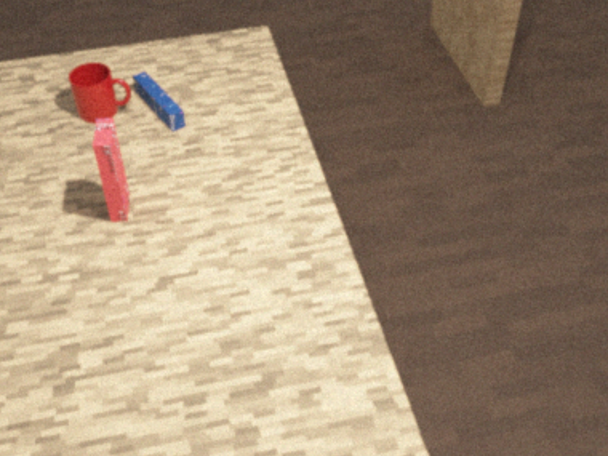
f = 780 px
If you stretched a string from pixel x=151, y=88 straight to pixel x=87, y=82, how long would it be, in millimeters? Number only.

114

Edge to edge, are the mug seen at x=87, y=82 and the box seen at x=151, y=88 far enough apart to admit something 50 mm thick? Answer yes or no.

No.

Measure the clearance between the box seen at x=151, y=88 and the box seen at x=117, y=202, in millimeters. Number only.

158

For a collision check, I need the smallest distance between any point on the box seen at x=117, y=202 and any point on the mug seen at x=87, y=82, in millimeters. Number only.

185

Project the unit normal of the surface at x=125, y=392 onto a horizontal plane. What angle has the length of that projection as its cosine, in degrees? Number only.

90

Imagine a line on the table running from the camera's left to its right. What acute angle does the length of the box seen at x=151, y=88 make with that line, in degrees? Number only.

54

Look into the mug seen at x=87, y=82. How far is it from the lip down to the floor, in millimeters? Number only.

74

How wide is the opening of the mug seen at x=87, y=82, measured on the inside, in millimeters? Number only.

66

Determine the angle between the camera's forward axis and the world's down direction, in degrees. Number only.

43

